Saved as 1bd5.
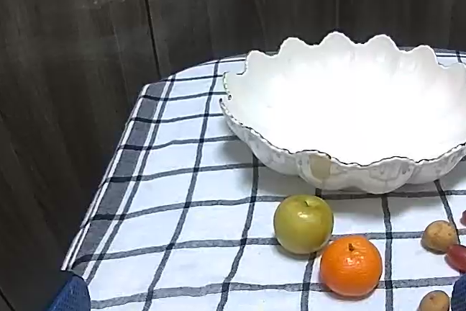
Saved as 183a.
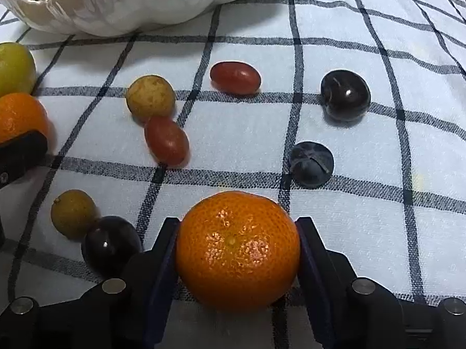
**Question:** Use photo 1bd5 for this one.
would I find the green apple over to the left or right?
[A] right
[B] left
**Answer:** A

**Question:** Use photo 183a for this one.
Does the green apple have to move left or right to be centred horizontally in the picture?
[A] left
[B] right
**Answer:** B

